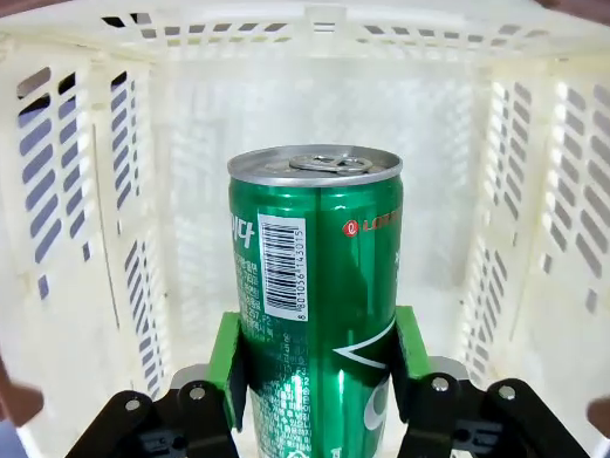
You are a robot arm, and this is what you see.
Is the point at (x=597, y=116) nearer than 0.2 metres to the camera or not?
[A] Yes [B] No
[A]
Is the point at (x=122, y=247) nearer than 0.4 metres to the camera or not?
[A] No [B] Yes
[B]
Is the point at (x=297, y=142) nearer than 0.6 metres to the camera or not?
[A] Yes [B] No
[A]
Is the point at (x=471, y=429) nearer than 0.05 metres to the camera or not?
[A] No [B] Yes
[A]
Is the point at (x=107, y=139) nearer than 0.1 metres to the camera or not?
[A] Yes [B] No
[B]
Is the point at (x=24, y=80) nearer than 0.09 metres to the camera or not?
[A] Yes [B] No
[B]
